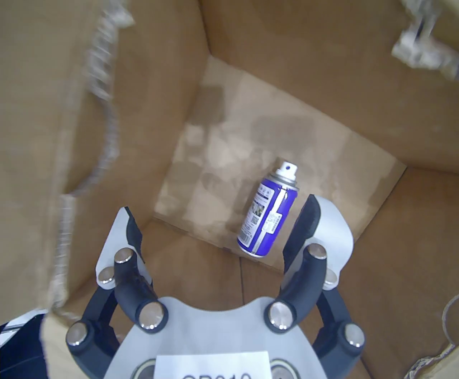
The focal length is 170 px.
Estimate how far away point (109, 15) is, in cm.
6.3
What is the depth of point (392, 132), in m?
0.156
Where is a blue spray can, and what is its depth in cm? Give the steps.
Location: (269, 212)
Opposite edges: (246, 254), (291, 163)
Size in the image = √((291 − 246)² + (254 − 163)²) = 102 px
Actual size ≈ 11.7 cm
Distance = focal length × actual size / size in the image = 170 × 11.7 / 102 = 19.5 cm
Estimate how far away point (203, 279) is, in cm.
19.3
